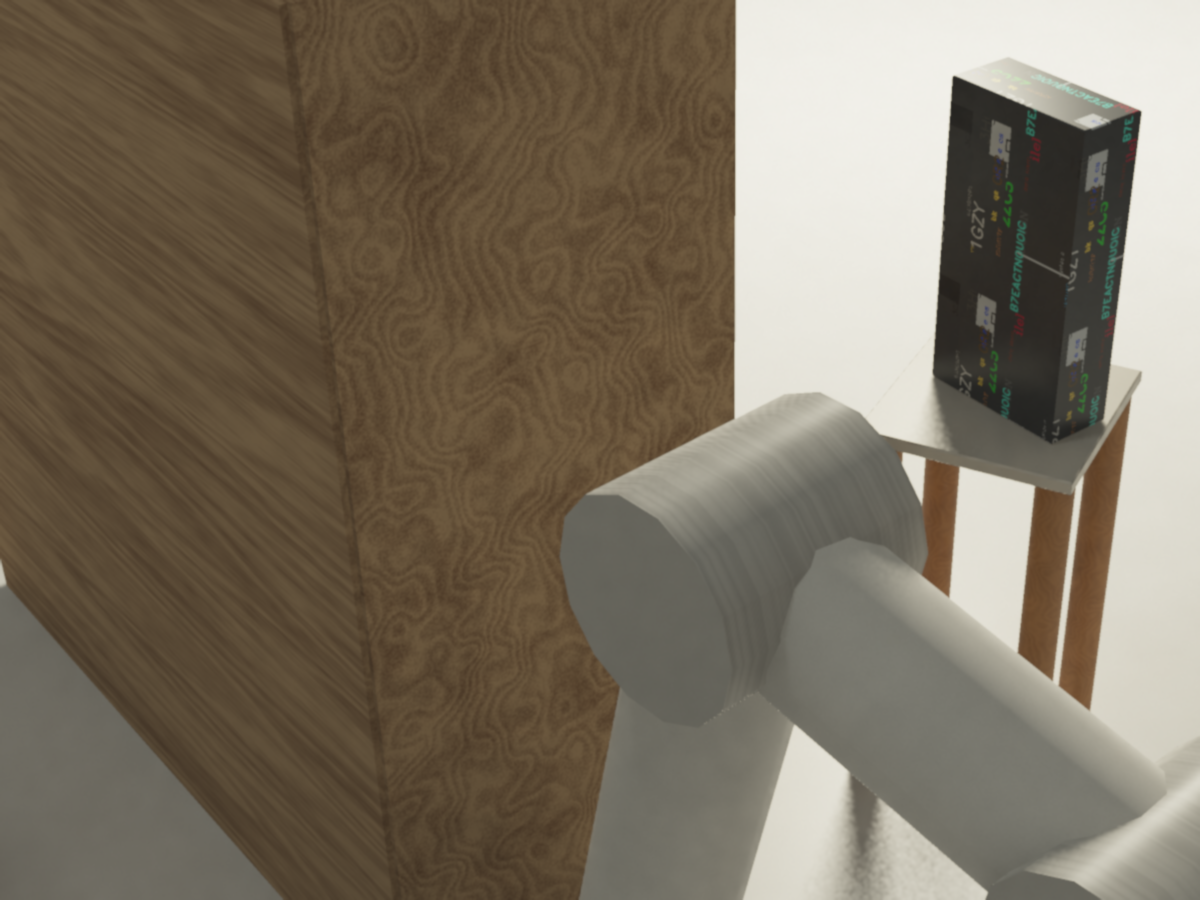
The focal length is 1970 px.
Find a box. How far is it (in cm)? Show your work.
Location: (1033, 244)
Opposite edges: (1007, 418), (1049, 73)
Span in the image = √((1049 − 1007)² + (418 − 73)²) = 348 px
True span ≈ 18.1 cm
Depth = focal length × true span ÷ span in the image = 1970 × 18.1 ÷ 348 = 102.5 cm
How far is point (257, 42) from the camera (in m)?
0.736
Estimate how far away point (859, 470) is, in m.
0.667
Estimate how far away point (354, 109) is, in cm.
74.7
